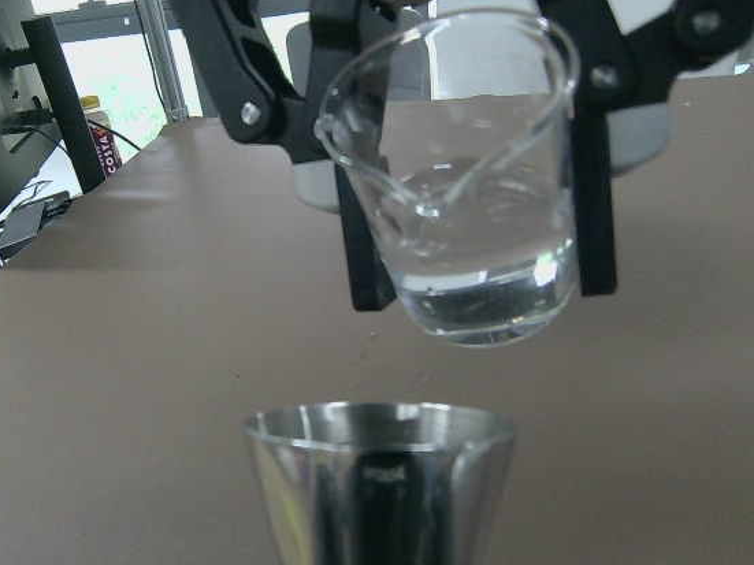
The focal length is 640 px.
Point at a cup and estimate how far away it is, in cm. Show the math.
Location: (460, 174)
Edge pixels: (443, 338), (447, 16)
Apparent size = √((447 - 443)² + (338 - 16)²) = 322 px
Real size ≈ 6.6 cm
Depth = focal length × real size / apparent size = 640 × 6.6 / 322 = 13.1 cm
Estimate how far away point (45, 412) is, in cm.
48.9
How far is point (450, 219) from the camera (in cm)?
12.6
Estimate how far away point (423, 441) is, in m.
0.13
